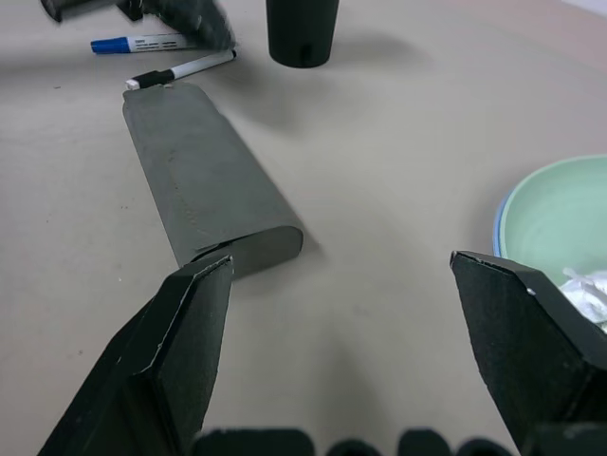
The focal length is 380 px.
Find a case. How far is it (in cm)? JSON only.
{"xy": [205, 180], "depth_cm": 18.7}
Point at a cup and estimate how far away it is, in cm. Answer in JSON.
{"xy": [301, 28], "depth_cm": 31.1}
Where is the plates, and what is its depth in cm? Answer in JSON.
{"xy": [550, 222], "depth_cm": 20.4}
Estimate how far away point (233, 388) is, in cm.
14.7
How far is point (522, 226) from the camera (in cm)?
19.6
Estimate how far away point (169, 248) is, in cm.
19.9
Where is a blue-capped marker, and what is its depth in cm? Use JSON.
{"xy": [143, 43], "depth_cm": 34.2}
